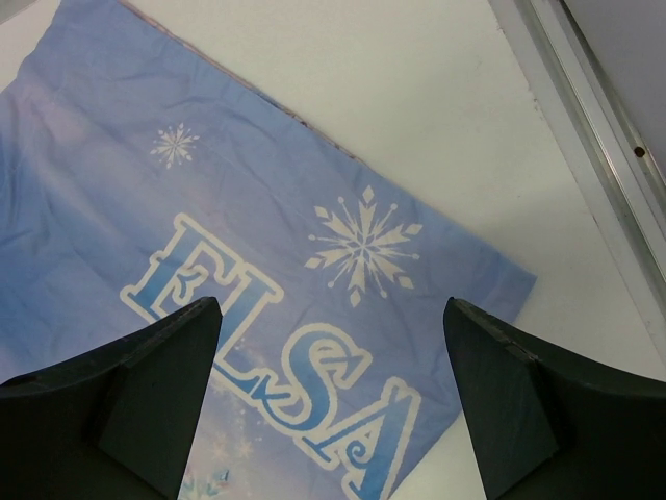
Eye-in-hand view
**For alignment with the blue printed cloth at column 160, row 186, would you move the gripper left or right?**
Left.

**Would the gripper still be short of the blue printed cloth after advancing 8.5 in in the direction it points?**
No.

